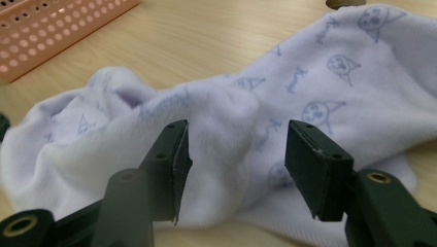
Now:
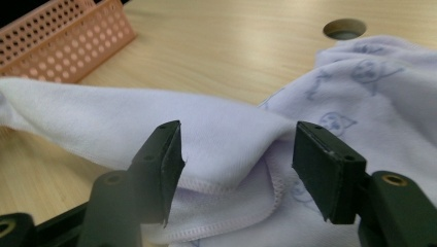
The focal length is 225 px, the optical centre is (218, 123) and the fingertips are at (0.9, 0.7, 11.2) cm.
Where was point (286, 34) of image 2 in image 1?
[288, 4]
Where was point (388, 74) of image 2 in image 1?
[392, 19]
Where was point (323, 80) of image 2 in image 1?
[331, 26]
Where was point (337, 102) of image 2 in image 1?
[344, 46]
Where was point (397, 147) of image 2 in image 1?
[395, 88]
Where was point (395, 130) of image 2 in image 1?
[393, 74]
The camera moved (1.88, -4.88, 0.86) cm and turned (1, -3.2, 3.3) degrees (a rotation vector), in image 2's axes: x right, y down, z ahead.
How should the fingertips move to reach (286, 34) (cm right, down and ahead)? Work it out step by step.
In image 1: (288, 4)
Lens distortion: small
With the camera's turn undone = (288, 4) rotated by (-1, 3.2, -3.3) degrees = (294, 3)
Parallax in y = 3 - 34 = -31 px
Pixels from centre = 3 - 123 = -120 px
Depth = (focal length * move down - pixels from centre * move ahead) / parallax = (225 * (-4.88) - (-120) * 0.86) / (-31) = (-1098 - (-103.2)) / (-31) = -994.8 / (-31) = 32.1 cm
Right of the camera = (x - centre x) * depth / focal length = (286 - 218) * 32.1 / 225 = 9.7 cm
Down from the camera = (y - centre y) * depth / focal length = (34 - 123) * 32.1 / 225 = -12.7 cm
From the fingertips = (right, down, depth) - fingertips = (9.7, -12.7, 32.1) - (0.9, 0.7, 11.2) = (8.8, -13.4, 20.9) cm
Is that point where the fingertips would close? no
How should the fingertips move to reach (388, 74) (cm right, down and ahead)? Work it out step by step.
In image 1: (392, 19)
Lens distortion: small
With the camera's turn undone = (392, 19) rotated by (-1, 3.2, -3.3) degrees = (405, 9)
Parallax in y = 9 - 74 = -65 px
Pixels from centre = 9 - 123 = -114 px
Depth = (focal length * move down - pixels from centre * move ahead) / parallax = (225 * (-4.88) - (-114) * 0.86) / (-65) = (-1098 - (-98.04)) / (-65) = -999.96 / (-65) = 15.4 cm
Right of the camera ~ 11.8 cm
Down from the camera ~ -3.4 cm
From the fingertips = (right, down, depth) - fingertips = (11.8, -3.4, 15.4) - (0.9, 0.7, 11.2) = (10.9, -4.1, 4.2) cm
Is that point where the fingertips would close? no
